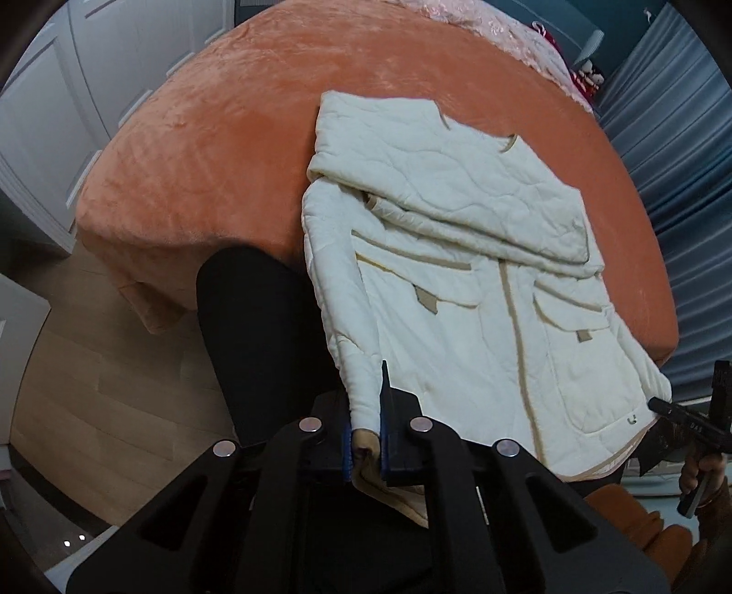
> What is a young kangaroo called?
A joey
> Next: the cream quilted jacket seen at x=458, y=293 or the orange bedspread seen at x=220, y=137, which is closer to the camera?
cream quilted jacket
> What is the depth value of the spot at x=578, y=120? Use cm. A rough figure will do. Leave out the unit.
81
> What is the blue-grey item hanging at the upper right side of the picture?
A curtain
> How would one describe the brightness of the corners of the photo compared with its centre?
Darker than the centre
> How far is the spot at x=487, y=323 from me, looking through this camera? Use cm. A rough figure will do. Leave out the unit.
25
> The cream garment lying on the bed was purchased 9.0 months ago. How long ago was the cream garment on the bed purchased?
The cream garment was purchased 9.0 months ago.
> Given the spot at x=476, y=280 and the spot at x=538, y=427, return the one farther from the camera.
spot at x=476, y=280
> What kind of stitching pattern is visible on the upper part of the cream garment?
It has wavy quilted stitching.
